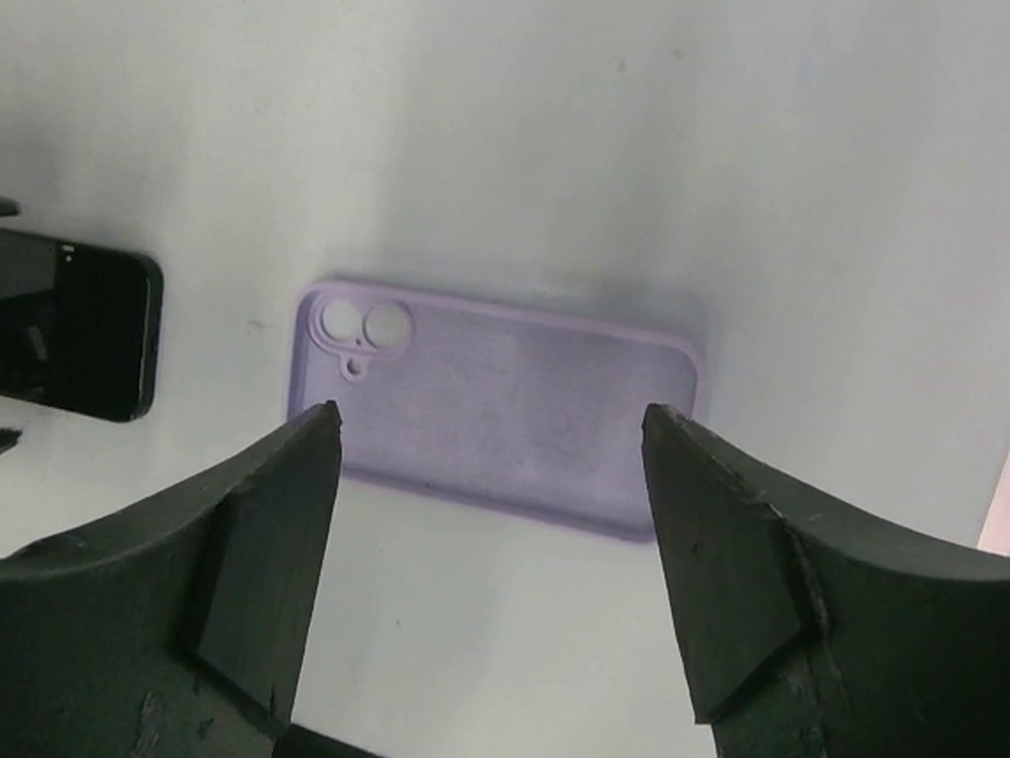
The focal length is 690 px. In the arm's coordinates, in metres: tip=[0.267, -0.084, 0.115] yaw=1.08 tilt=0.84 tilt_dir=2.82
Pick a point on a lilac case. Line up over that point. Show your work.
Lilac case: pixel (497, 406)
Where the gripper would land: (547, 369)
Error right in the image ≈ -0.019 m
Error up in the image ≈ -0.013 m
Image right, in the arm's axes = (cos(yaw), sin(yaw)) = (cos(1.08), sin(1.08)) = (0.471, 0.882)
Image up, in the arm's axes = (-sin(yaw), cos(yaw)) = (-0.882, 0.471)
Move = error right × image right + error up × image up = -0.019 × (0.471, 0.882) + (-0.013) × (-0.882, 0.471) = (0.003, -0.023) m
New position = tip + move = (0.267, -0.084) + (0.003, -0.023) = (0.270, -0.107) m
Length of the move = √(0.003² + (-0.023)²) = 0.023 m
Already lined up (within 0.02 m)? 0.023 ≥ 0.02, so no
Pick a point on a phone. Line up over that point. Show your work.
Phone: pixel (48, 321)
Where the gripper would land: (547, 369)
Error right in the image ≈ -0.210 m
Error up in the image ≈ 0.017 m
Image right, in the arm's axes = (cos(yaw), sin(yaw)) = (cos(1.08), sin(1.08)) = (0.471, 0.882)
Image up, in the arm's axes = (-sin(yaw), cos(yaw)) = (-0.882, 0.471)
Move = error right × image right + error up × image up = -0.210 × (0.471, 0.882) + 0.017 × (-0.882, 0.471) = (-0.114, -0.177) m
New position = tip + move = (0.267, -0.084) + (-0.114, -0.177) = (0.153, -0.261) m
Length of the move = √((-0.114)² + (-0.177)²) = 0.211 m
Already lined up (within 0.02 m)? 0.211 ≥ 0.02, so no
